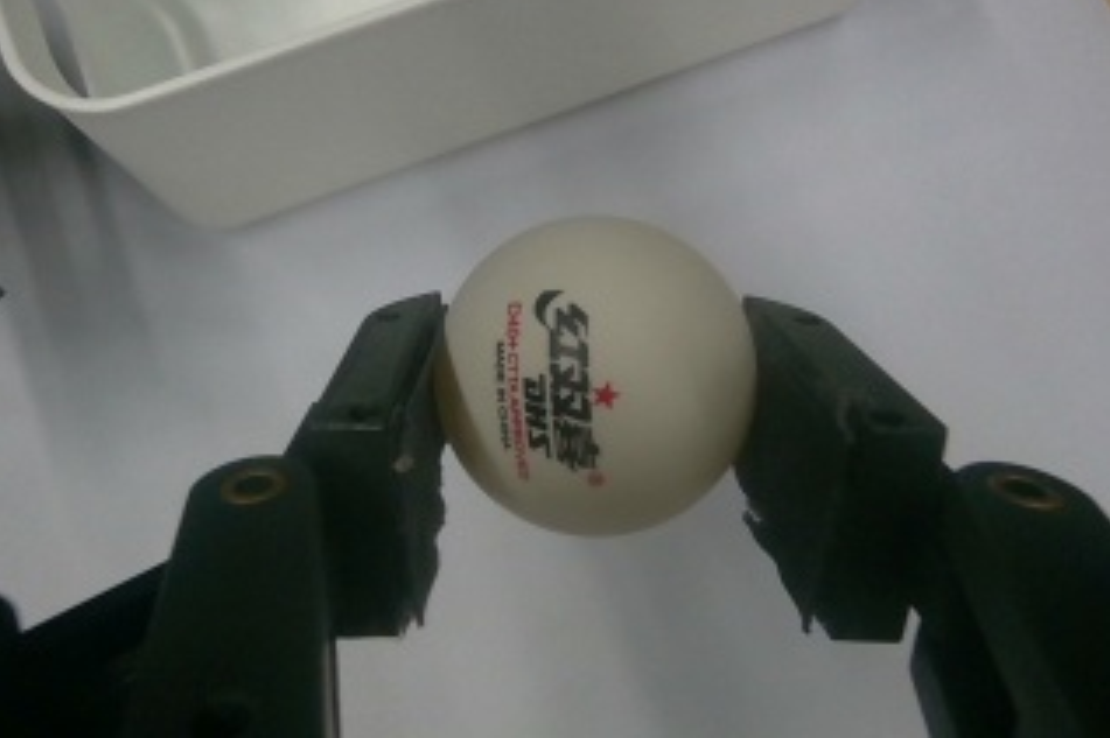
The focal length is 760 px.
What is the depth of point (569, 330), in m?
0.083
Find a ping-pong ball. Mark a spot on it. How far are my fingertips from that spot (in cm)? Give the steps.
Where the fingertips would meet: at (573, 362), depth ≈ 11.2 cm
Ping-pong ball: at (593, 379), depth ≈ 8.1 cm
Forward = object depth − fingertip depth = 8.1 − 11.2 = -3.1 cm
Right of the fingertips ≈ 0.0 cm
Down from the fingertips ≈ 0.0 cm
Distance = √(forward² + right² + down²) = √((-3.1)² + 0.0² + 0.0²) = 3.1 cm
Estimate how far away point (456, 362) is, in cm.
8.9
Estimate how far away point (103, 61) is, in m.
0.226
